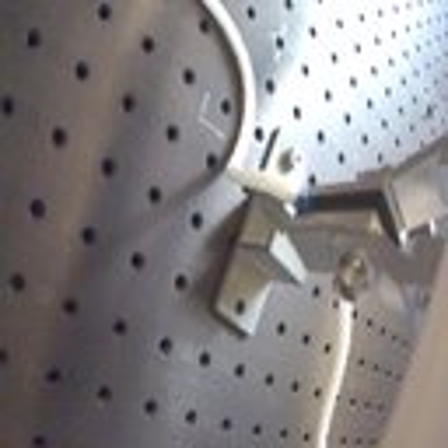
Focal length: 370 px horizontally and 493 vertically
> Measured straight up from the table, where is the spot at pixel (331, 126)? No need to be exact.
0 millimeters.
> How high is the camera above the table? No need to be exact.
157 millimeters.
